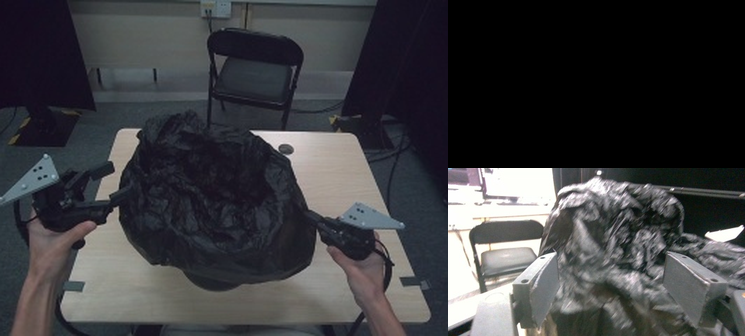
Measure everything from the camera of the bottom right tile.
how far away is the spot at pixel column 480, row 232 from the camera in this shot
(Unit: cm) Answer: 88.9 cm.
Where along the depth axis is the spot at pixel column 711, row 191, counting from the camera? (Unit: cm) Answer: 105.1 cm.
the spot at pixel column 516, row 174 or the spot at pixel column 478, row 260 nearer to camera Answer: The spot at pixel column 478, row 260.
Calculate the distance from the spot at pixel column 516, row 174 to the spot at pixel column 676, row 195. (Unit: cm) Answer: 160.1 cm.
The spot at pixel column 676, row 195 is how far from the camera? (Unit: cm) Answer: 118.6 cm.
